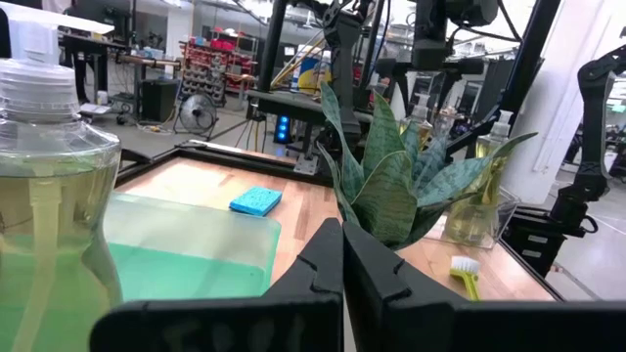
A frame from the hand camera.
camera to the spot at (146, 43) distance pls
381.9cm, roughly.
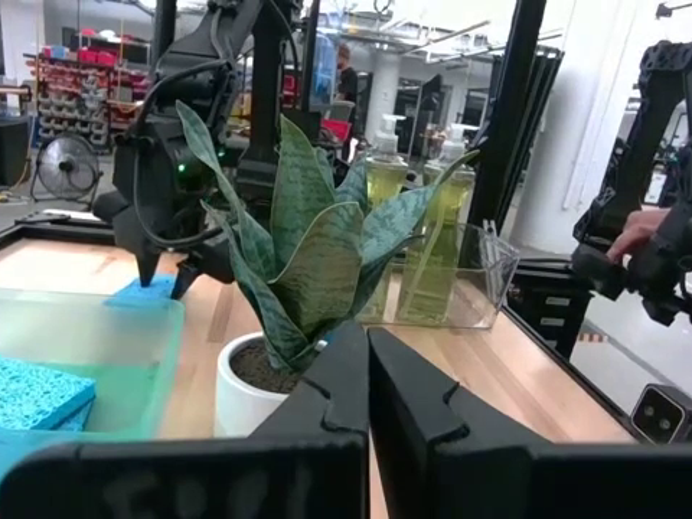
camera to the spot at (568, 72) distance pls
333.4cm, roughly.
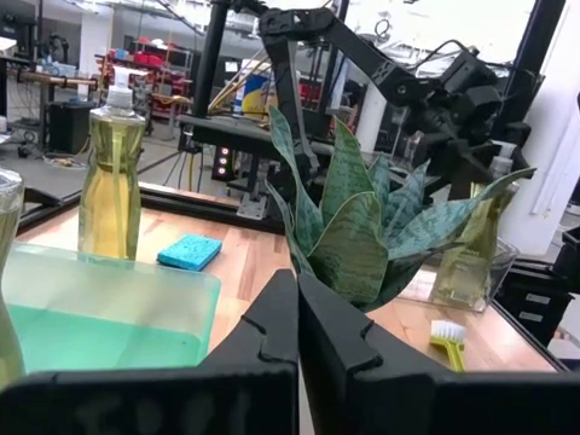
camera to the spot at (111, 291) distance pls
36.6cm, roughly.
